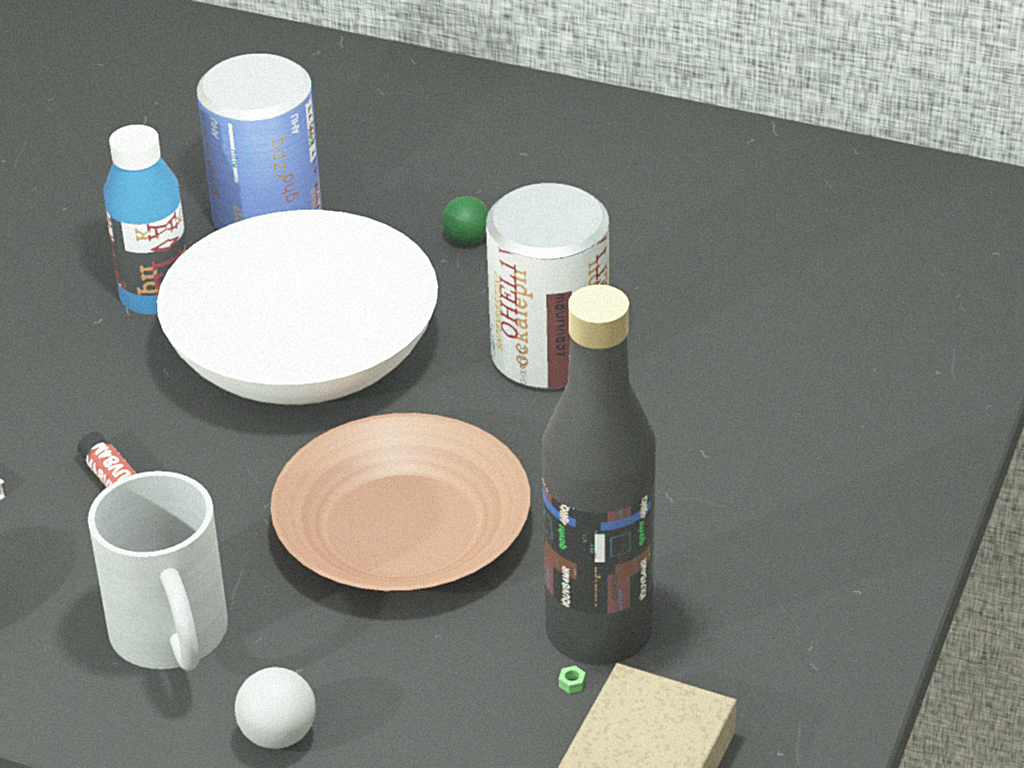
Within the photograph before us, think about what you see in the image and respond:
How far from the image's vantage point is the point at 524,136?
5.915 ft

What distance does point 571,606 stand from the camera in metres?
1.392

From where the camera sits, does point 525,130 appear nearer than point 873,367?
No

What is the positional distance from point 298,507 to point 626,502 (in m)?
0.241

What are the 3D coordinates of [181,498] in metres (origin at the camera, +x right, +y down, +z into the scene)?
(-0.183, 0.063, 1.420)

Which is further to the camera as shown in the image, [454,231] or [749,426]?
[454,231]

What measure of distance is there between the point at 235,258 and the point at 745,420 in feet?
1.137

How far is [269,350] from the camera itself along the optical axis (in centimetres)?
162.3

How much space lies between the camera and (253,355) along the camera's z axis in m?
1.620

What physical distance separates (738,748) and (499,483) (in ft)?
0.765

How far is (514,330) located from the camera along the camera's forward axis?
1567 mm

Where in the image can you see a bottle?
(598, 493)

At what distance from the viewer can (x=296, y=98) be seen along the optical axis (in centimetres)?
165.2

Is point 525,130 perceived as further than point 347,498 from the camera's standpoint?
Yes

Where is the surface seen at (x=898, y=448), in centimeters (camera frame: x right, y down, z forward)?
(23.3, 3.9, 154.5)

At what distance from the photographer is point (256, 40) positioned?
75.02 inches

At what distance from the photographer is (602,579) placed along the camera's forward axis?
54.02 inches

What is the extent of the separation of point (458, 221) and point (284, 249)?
0.117 m
